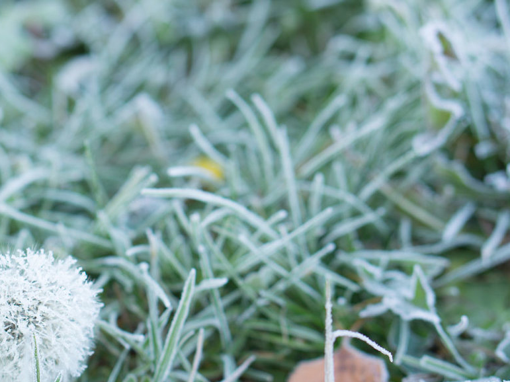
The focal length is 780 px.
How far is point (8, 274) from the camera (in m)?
0.189
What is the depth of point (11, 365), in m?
0.186
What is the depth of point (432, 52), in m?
0.246
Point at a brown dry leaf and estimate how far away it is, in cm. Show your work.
Position in the image: (346, 379)
Edge pixels: (288, 381), (386, 375)
Size in pixels = √((386 - 288)² + (381 - 375)²) = 98 px
Real size ≈ 2.8 cm
Depth = focal length × real size / size in pixels = 780 × 2.8 / 98 = 22.3 cm
